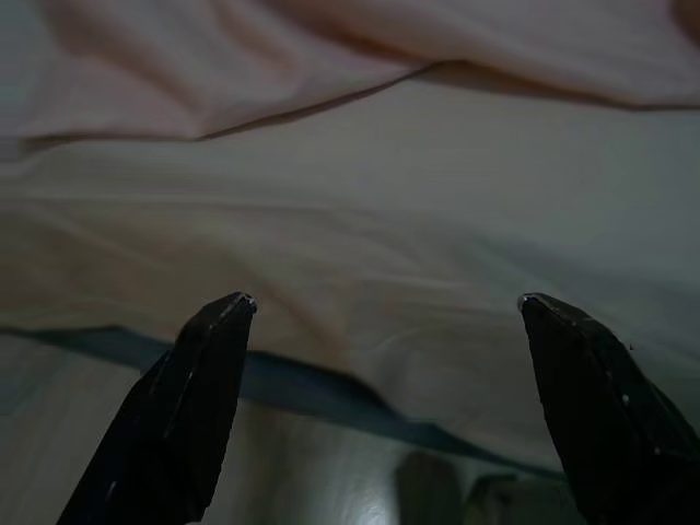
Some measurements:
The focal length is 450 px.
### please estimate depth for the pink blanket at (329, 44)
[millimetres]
Depth: 203 millimetres.

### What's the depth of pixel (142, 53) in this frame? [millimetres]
It's roughly 222 millimetres from the lens.

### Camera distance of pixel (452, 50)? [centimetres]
It's 20.6 centimetres away.

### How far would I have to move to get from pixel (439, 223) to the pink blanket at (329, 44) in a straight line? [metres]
Looks like 0.097 metres.

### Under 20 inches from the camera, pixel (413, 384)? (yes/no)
yes

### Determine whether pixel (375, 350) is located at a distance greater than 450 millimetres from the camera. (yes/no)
no

